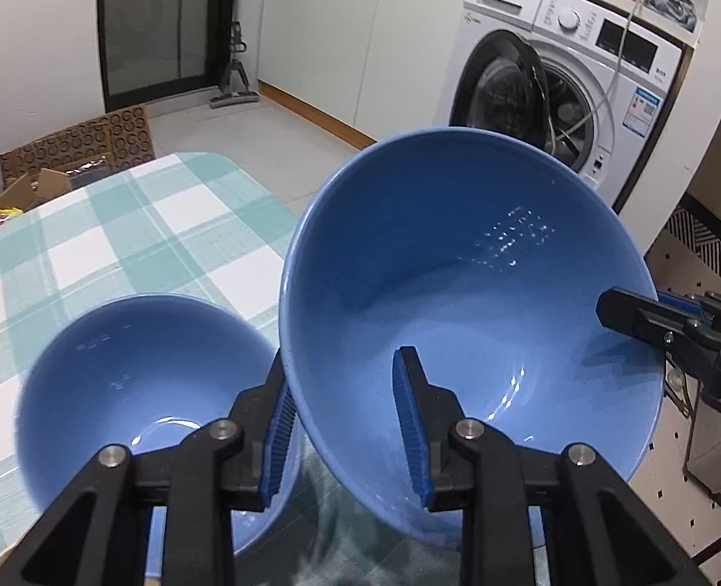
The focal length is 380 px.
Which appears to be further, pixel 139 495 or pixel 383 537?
pixel 383 537

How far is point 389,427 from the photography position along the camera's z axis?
15.3 cm

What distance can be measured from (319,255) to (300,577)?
215mm

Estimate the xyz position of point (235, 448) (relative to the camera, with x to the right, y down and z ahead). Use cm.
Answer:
(-2.7, 3.5, 7.5)

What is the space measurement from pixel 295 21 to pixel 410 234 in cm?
171.8

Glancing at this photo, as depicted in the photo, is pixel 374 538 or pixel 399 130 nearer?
pixel 374 538

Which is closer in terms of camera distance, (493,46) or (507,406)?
(507,406)

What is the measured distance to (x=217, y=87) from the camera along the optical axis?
163.2 cm

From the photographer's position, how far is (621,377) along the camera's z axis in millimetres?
145

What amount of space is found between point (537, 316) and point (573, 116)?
0.878 metres

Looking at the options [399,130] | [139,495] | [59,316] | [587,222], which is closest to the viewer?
[139,495]

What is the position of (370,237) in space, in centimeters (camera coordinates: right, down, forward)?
(0.4, -2.4, 16.1)

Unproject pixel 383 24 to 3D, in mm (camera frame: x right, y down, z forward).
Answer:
(92, -952, 1090)

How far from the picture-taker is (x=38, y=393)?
0.155 meters

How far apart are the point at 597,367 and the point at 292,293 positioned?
149mm

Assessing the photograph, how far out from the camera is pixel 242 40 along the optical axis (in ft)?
4.978

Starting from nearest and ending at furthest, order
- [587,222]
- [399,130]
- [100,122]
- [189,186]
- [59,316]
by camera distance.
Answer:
[587,222] < [59,316] < [189,186] < [100,122] < [399,130]

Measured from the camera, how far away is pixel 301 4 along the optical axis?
1.289 meters

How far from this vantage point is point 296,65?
150.5 centimetres

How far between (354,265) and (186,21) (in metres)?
1.864

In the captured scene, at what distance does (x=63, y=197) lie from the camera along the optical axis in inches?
15.08

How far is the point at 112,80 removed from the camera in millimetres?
1229

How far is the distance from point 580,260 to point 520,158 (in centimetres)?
6.0
